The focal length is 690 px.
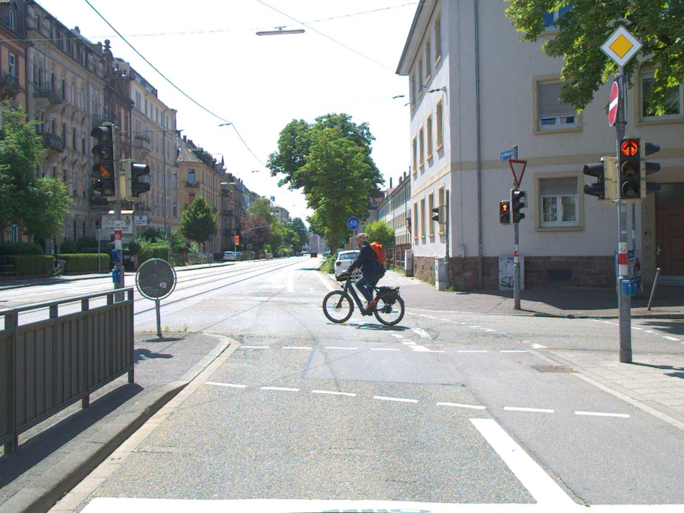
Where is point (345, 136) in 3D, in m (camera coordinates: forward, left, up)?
(63.47, -0.34, 10.56)

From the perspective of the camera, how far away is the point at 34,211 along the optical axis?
36652mm

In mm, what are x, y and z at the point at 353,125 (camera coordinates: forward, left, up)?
(64666, -1120, 11714)

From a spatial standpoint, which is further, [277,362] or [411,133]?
[411,133]

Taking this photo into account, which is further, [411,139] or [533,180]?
[411,139]

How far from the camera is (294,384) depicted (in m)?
8.14

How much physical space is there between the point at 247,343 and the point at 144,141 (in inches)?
2761

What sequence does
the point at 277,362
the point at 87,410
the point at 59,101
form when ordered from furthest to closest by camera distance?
the point at 59,101 > the point at 277,362 > the point at 87,410

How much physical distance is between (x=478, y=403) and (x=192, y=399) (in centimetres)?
302

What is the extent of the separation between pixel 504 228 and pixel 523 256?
1154mm

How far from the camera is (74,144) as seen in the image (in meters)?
58.7

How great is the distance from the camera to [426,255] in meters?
30.0

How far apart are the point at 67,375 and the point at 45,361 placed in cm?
46

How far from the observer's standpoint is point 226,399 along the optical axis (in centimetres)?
725

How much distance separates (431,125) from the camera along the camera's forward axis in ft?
93.9

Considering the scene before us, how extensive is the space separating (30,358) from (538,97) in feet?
66.1

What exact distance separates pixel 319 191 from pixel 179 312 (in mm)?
35697

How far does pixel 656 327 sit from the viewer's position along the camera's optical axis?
44.0 feet

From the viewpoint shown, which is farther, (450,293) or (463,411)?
(450,293)

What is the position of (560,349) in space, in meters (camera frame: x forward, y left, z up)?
(11.16, -3.53, -1.43)

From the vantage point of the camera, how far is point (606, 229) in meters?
21.6

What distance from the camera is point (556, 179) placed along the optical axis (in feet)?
73.3

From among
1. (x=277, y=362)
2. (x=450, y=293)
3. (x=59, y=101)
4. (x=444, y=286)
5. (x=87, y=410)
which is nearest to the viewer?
(x=87, y=410)
